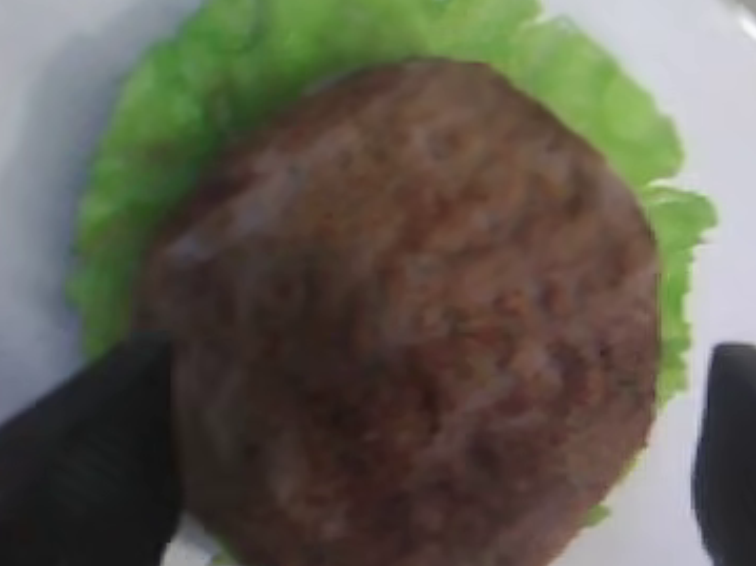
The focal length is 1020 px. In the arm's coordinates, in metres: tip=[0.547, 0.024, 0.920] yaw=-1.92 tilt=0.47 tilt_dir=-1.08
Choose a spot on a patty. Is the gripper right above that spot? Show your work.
Patty: at (401, 287)
Spot straight below the gripper: (362, 364)
Gap right in the image ~ 0.006 m
Gap up in the image ~ 0.012 m
Image right, in the arm's axes = (cos(yaw), sin(yaw)) = (cos(-1.92), sin(-1.92)) = (-0.342, -0.940)
Image up, in the arm's axes = (-sin(yaw), cos(yaw)) = (0.940, -0.342)
Move = gap right * image right + gap up * image up = 0.006 * (-0.342, -0.940) + 0.012 * (0.940, -0.342) = (0.009, -0.010) m
Goal = tip + move = (0.547, 0.024) + (0.009, -0.010) = (0.556, 0.014) m
Distance to move = sqrt(0.009**2 + (-0.010)**2) = 0.013 m
Lined up (within 0.02 m)? 0.013 < 0.02, so yes
